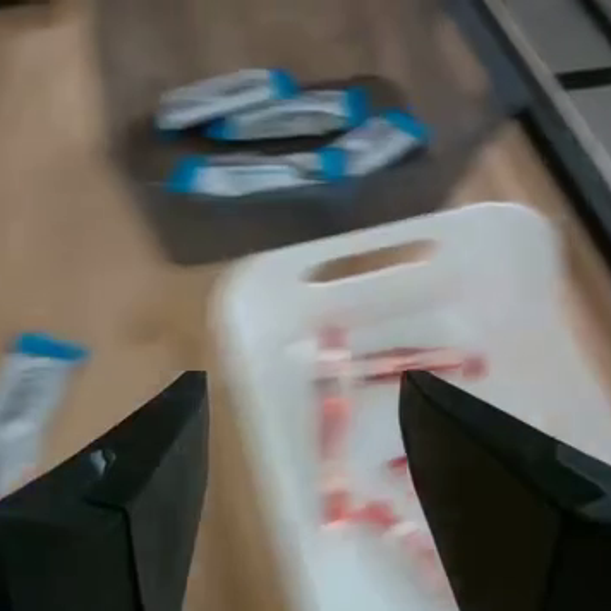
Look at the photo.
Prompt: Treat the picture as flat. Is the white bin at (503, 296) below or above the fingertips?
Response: above

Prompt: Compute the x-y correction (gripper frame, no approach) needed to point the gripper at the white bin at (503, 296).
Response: right by 9.6 centimeters and down by 2.8 centimeters

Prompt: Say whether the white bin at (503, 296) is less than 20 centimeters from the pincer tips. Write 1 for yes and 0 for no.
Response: 1

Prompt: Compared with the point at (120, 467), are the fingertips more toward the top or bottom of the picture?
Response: top

